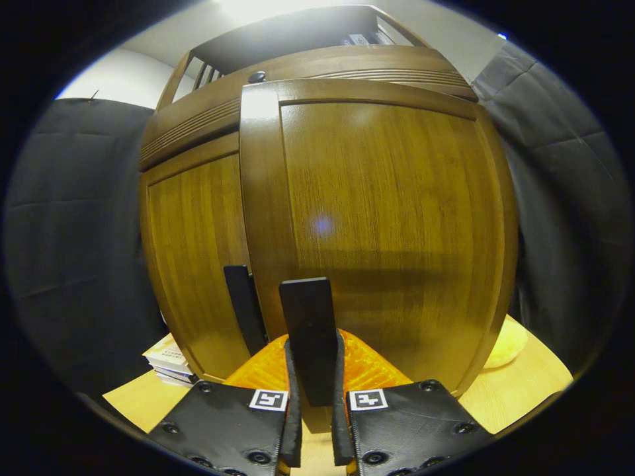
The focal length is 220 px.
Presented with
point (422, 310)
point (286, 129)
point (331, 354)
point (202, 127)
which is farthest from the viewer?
point (202, 127)

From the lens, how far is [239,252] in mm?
250

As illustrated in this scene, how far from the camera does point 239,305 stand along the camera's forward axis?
9.11 inches

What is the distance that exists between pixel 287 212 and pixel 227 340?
10.76 inches

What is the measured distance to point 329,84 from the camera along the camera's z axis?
147 mm

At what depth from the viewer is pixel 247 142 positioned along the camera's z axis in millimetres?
153

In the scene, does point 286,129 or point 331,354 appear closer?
point 331,354

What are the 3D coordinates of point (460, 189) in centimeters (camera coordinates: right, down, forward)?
(14.3, -5.6, 17.3)

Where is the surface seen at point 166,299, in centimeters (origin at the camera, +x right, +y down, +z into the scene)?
(-27.3, 12.3, 29.9)

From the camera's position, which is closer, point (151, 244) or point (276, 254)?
point (276, 254)

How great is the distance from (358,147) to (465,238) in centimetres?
14.6

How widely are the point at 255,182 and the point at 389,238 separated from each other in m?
0.122

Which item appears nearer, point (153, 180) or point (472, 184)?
point (472, 184)

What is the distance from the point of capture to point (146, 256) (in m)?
0.292

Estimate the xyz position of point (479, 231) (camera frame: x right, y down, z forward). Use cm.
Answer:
(17.1, -1.0, 17.7)

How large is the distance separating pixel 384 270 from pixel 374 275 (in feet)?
0.035

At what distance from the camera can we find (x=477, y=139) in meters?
0.160

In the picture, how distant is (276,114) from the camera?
15.0 centimetres

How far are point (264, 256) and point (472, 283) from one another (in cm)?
21.7

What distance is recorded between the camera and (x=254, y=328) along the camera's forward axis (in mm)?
233

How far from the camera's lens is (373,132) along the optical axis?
158 mm

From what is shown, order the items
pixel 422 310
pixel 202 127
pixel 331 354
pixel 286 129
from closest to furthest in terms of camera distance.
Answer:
1. pixel 331 354
2. pixel 286 129
3. pixel 422 310
4. pixel 202 127

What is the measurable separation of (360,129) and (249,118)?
0.318ft
